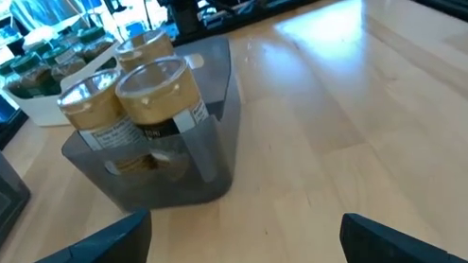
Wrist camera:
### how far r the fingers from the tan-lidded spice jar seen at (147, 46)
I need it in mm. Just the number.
245

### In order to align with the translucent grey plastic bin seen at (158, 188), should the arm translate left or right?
left

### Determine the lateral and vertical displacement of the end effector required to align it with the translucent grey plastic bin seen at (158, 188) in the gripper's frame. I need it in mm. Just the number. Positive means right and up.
(-64, -48)

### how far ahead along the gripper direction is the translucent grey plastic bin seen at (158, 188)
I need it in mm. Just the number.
150

